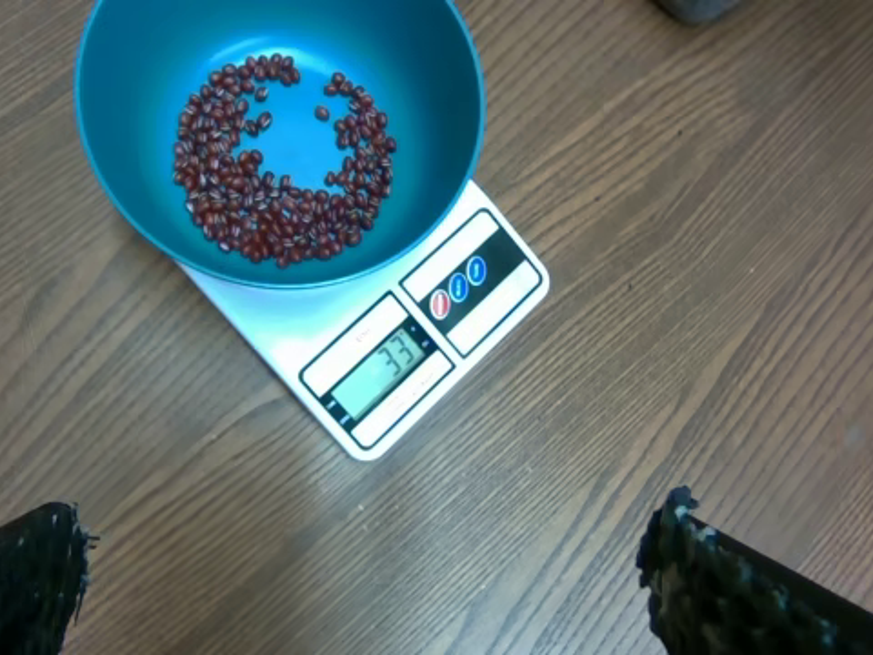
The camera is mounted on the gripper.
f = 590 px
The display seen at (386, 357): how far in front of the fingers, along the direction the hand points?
About 20.6 cm.
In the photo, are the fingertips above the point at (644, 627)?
Yes.
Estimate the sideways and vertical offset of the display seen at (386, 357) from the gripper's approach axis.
Go 0.7 cm right and 8.0 cm down.
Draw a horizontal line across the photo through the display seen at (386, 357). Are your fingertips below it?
Yes.
